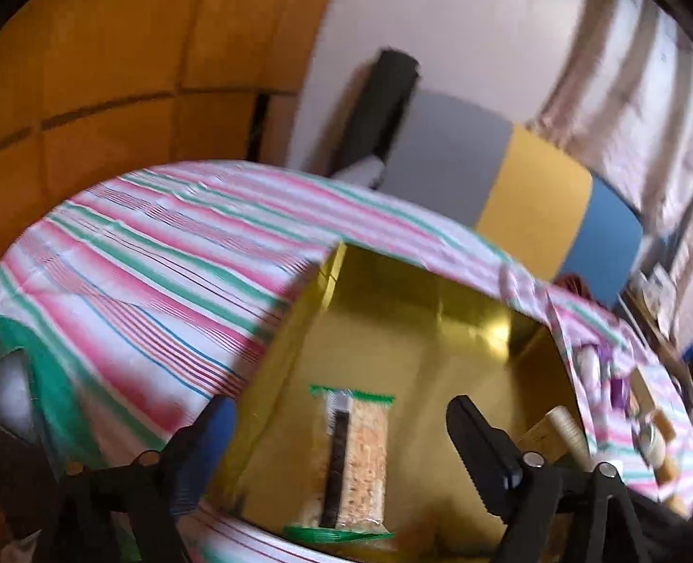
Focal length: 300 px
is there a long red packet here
no
